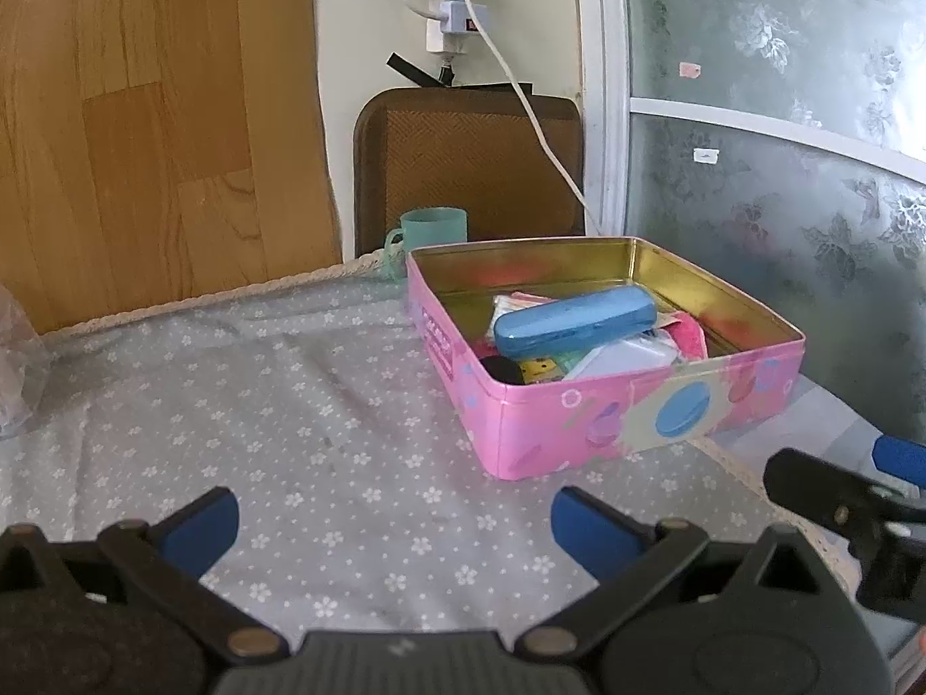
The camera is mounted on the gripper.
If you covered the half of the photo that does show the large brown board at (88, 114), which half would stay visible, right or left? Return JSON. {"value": "right"}
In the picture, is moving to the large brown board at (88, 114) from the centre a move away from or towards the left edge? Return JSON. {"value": "towards"}
